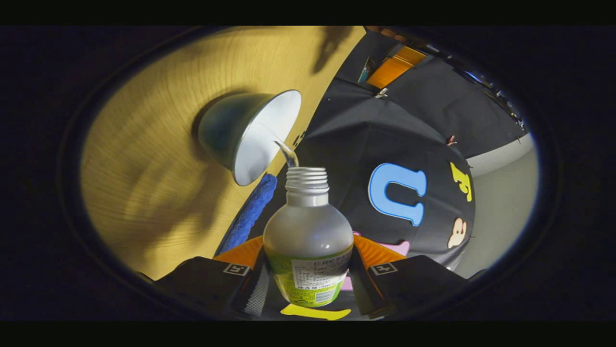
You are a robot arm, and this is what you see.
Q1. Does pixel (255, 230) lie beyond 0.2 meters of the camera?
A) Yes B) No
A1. A

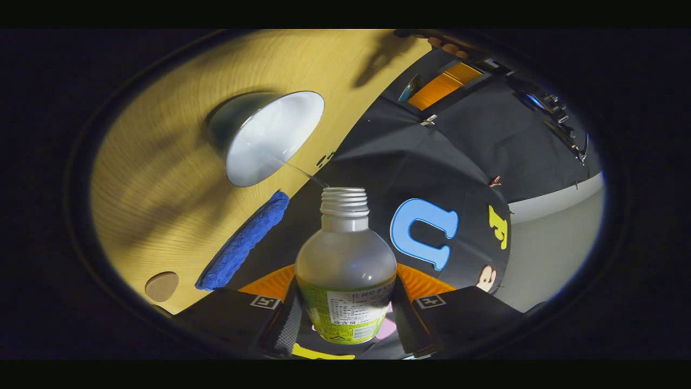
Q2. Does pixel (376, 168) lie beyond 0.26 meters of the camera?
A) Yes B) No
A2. A

